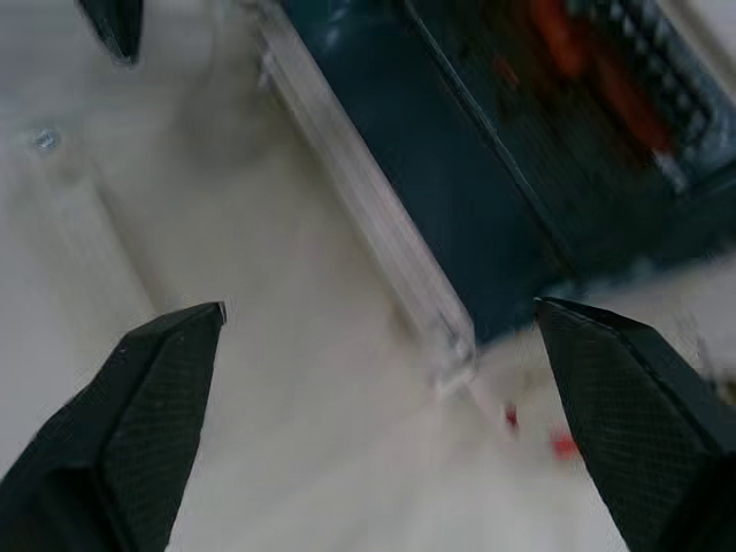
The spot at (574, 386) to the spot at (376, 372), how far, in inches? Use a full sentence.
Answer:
Going straight from the spot at (574, 386) to the spot at (376, 372) covers 6 inches.
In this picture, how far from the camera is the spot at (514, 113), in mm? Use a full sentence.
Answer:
The z-distance from the camera to the spot at (514, 113) is 263 millimetres.
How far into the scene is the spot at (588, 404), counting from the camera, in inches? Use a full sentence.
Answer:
The depth of the spot at (588, 404) is 3 inches.
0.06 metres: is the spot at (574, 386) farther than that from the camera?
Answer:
yes
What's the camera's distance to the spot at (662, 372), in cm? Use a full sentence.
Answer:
Seen from the camera, the spot at (662, 372) lies at a depth of 7 centimetres.
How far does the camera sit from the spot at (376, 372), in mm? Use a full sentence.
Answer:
The estimated depth of the spot at (376, 372) from the camera is 241 millimetres.
